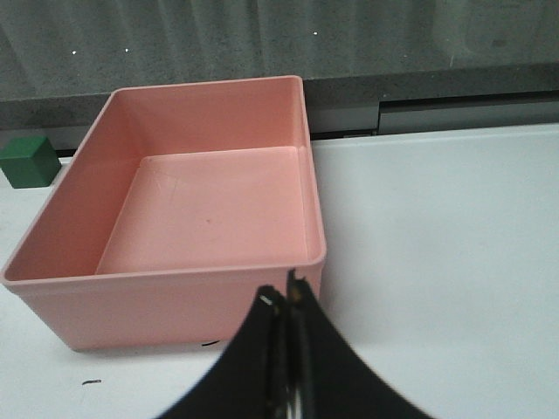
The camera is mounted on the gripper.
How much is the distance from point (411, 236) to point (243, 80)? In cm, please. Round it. 27 cm
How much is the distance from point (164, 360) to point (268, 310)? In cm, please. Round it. 30 cm
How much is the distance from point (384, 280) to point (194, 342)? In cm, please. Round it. 18 cm
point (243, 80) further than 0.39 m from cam Yes
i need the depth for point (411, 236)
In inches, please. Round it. 18 in
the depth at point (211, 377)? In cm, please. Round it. 7 cm
